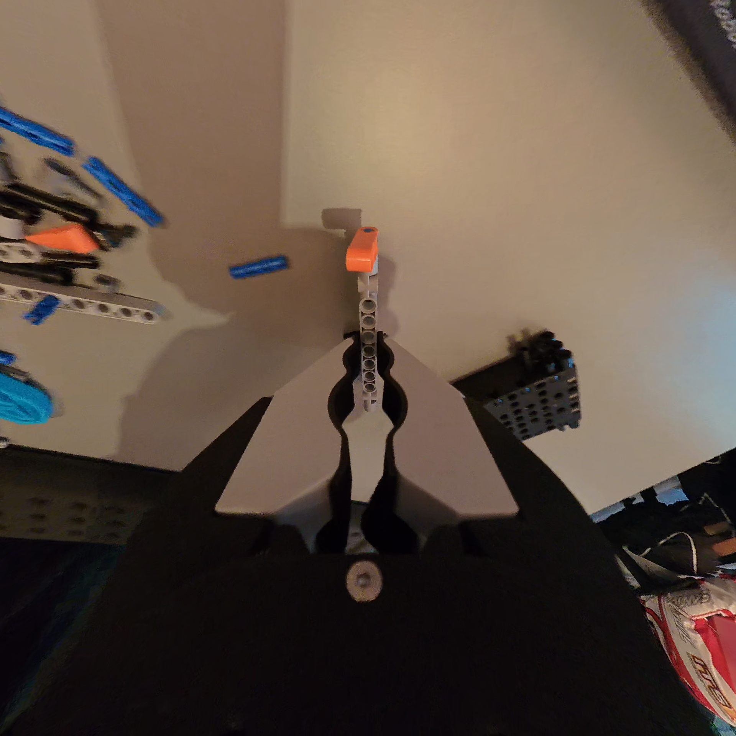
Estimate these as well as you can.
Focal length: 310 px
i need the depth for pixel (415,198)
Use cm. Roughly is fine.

12

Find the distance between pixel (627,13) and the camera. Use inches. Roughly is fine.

4

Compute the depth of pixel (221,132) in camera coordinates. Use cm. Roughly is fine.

10

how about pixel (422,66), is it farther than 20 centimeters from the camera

no

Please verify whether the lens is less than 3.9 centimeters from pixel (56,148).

no

